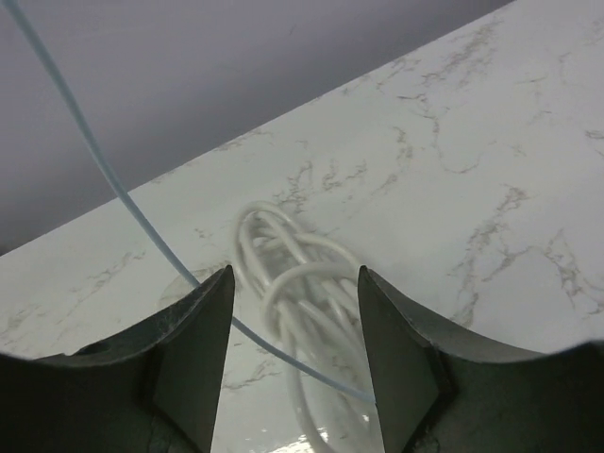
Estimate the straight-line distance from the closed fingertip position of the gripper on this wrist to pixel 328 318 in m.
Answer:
0.092

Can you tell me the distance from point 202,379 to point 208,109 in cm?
34.5

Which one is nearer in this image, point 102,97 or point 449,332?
point 449,332

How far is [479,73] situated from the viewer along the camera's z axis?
32.0cm

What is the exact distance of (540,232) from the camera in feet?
0.749

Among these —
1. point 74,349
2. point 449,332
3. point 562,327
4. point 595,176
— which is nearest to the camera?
point 449,332

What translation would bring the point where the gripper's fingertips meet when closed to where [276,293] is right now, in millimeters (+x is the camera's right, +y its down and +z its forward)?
(-12, 17, 63)

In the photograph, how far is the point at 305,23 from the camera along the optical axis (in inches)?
14.25

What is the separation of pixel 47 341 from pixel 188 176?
7.20 inches

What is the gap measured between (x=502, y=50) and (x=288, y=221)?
25.3 centimetres

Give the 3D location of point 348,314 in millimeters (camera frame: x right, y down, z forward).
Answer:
(31, 56, 237)

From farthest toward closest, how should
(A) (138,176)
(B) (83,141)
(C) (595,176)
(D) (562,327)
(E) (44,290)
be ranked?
(A) (138,176) → (B) (83,141) → (E) (44,290) → (C) (595,176) → (D) (562,327)

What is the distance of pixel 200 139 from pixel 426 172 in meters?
0.254

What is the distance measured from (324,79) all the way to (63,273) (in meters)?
0.328

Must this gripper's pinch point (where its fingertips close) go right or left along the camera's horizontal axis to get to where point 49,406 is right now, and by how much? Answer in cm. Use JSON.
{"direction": "left", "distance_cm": 2.9}

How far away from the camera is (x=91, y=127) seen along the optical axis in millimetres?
369

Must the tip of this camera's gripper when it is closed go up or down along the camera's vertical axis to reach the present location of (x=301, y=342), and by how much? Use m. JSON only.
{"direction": "down", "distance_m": 0.046}

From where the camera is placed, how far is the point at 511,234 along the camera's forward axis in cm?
23.3

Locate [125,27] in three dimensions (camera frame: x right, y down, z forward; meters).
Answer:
(-0.151, -0.172, 0.315)

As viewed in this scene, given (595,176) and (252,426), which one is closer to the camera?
(252,426)

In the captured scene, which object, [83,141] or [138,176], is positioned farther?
[138,176]

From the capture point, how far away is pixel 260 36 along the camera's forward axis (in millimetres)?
358

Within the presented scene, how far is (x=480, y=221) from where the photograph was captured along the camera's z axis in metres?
0.244

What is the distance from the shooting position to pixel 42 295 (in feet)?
1.079

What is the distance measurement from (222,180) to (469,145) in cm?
21.2

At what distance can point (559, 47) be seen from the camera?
1.012 ft

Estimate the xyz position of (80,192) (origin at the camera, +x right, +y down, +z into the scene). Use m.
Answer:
(-0.247, -0.039, 0.411)
